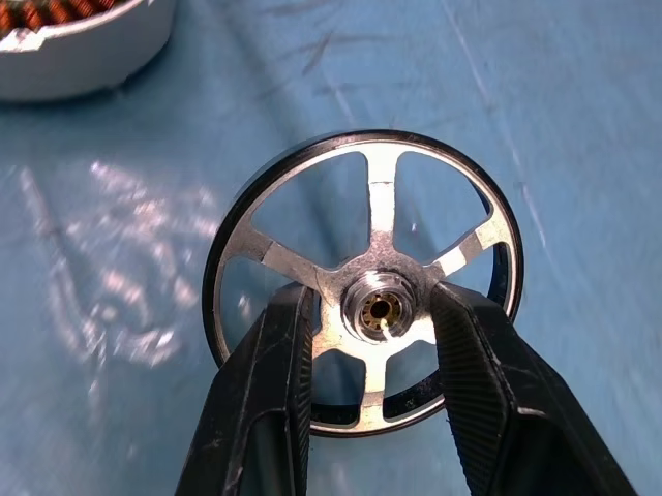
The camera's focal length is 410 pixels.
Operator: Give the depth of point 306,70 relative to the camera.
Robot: Looks like 15.1 centimetres.
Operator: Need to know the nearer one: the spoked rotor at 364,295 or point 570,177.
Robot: The spoked rotor at 364,295, I think.
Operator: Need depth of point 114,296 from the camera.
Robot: That's 11.2 centimetres.
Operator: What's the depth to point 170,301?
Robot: 11.7 centimetres from the camera.
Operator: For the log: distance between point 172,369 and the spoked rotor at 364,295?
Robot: My estimate is 5.9 centimetres.
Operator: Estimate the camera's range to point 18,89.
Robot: Estimated at 10.5 centimetres.
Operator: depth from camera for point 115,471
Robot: 10.3 centimetres, roughly.
